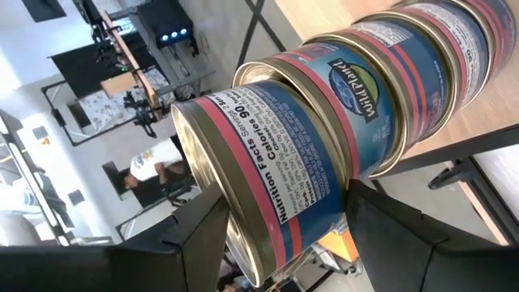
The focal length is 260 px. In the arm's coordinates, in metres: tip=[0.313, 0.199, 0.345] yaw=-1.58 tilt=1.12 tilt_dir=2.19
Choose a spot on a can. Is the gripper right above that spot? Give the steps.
Can: at (255, 137)
Going straight down, the gripper lands at: (467, 93)
Offset right in the image ≈ -0.009 m
Offset up in the image ≈ 0.031 m (measured in the arm's xy plane; from this camera angle, the point appears below the landing spot)
Image right, in the arm's axes = (cos(yaw), sin(yaw)) = (cos(-1.58), sin(-1.58)) = (-0.009, -1.000)
Image up, in the arm's axes = (-sin(yaw), cos(yaw)) = (1.000, -0.009)
Move = offset right × image right + offset up × image up = -0.009 × (-0.009, -1.000) + 0.031 × (1.000, -0.009) = (0.031, 0.009) m
Goal = tip + move = (0.313, 0.199) + (0.031, 0.009) = (0.344, 0.208) m
Distance to move = √(0.031² + 0.009²) = 0.032 m
Lined up (within 0.02 m)? 0.032 ≥ 0.02, so no
